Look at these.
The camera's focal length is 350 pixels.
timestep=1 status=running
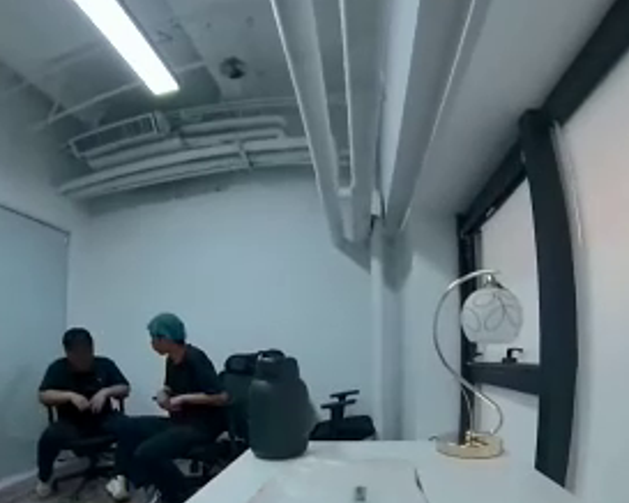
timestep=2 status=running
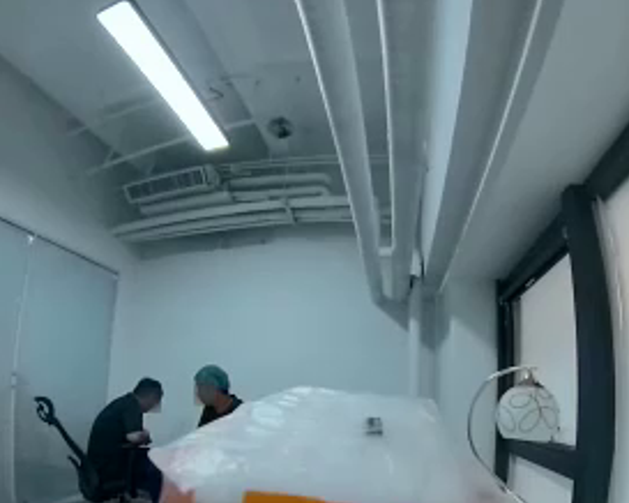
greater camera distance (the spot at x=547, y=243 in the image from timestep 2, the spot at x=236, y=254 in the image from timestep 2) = the spot at x=236, y=254 in the image from timestep 2
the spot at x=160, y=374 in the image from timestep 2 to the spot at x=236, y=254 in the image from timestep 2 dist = 1.45 meters
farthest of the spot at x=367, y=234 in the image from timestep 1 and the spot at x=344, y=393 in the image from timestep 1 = the spot at x=367, y=234 in the image from timestep 1
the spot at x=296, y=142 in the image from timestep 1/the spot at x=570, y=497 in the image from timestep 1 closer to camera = the spot at x=570, y=497 in the image from timestep 1
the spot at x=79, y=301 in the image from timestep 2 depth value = 3.08 meters
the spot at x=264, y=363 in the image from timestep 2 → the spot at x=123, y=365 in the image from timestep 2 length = 1.59 meters
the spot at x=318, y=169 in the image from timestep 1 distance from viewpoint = 2.02 meters
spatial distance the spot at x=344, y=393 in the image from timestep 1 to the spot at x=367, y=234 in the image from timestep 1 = 1.31 meters
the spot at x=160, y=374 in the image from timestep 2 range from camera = 3.19 meters
